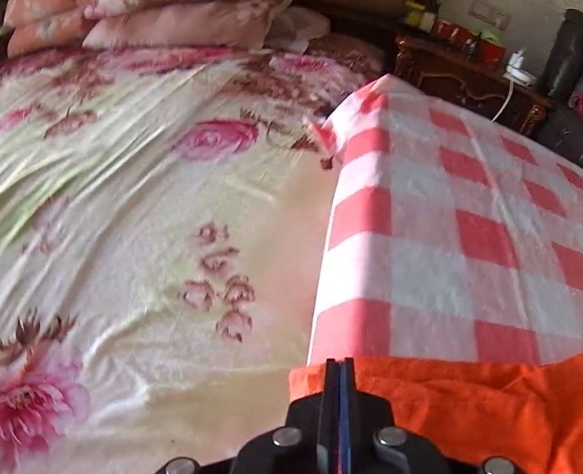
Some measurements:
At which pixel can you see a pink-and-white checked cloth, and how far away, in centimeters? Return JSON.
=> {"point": [482, 232], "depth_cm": 25.5}
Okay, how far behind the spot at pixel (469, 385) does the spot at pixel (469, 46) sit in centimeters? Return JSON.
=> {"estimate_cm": 84.6}
